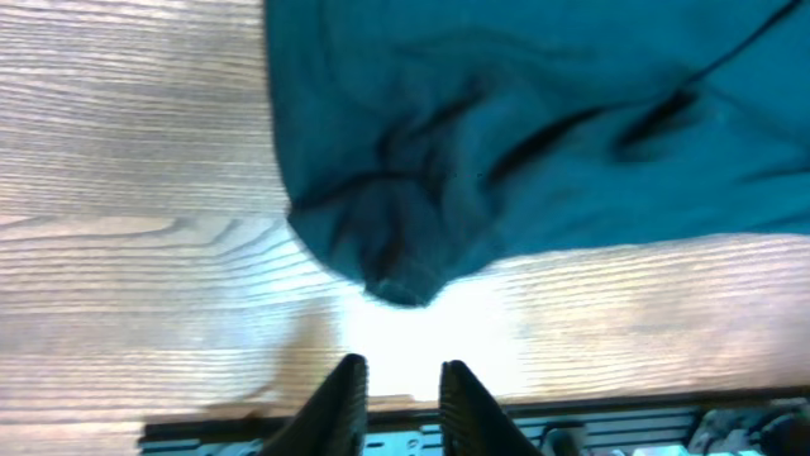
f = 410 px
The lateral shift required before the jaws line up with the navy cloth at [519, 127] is 7.9 centimetres to the right.
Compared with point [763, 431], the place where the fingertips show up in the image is higher.
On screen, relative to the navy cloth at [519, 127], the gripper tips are lower.
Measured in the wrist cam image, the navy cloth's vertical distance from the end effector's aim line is 0.9 centimetres up.
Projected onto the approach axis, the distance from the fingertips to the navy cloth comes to 21.9 centimetres.
